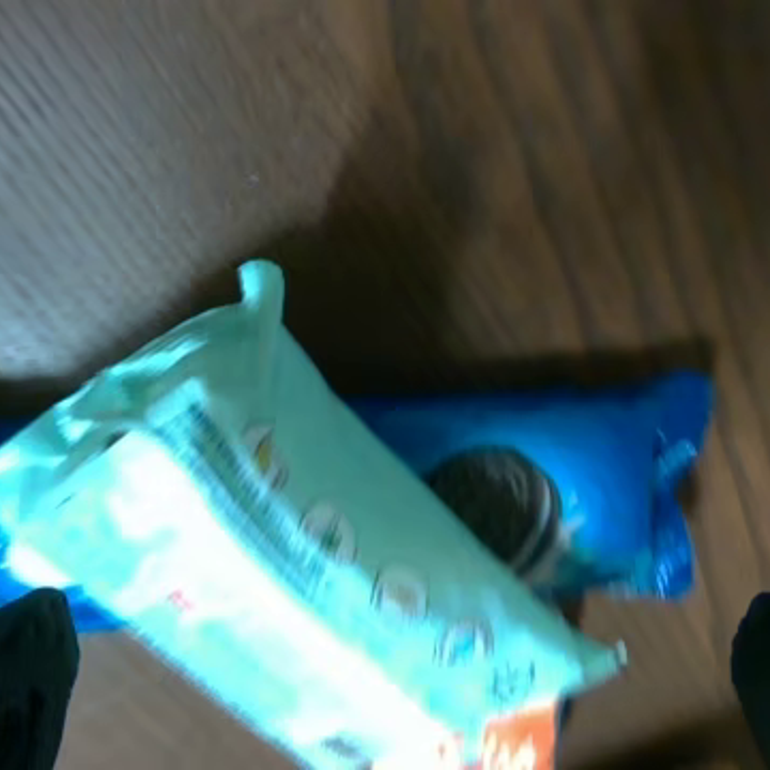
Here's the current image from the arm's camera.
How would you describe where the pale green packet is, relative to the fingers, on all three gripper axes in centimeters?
3.2 centimetres to the left, 0.7 centimetres up, 2.4 centimetres forward

